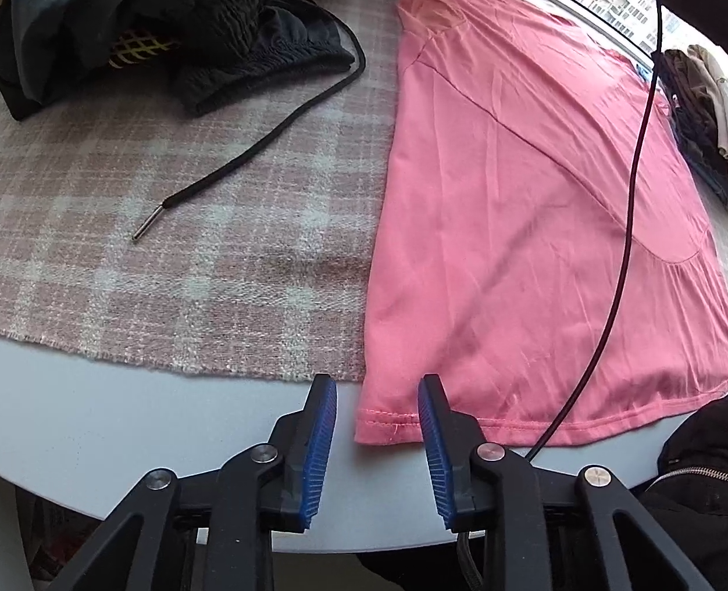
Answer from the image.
Depth of the point at (192,361) from the viewer? In millimeters, please.
Answer: 133
Can you tell how far the point at (561,203) is from the camera? In millimeters, please.
Answer: 211
Please give distance of the point at (561,203) from the point at (192,361). In millimeters, please.
Answer: 235
Along the viewing direction, how far away is the point at (117,262)? In millimeters, please.
Answer: 137
Need depth of the point at (284,104) from the camera. In millimeters, please.
Answer: 185
the depth at the point at (317,544)? In millimeters, please.
Answer: 121
closest to cam between the point at (384,26) and the point at (313,176)?
Answer: point at (313,176)
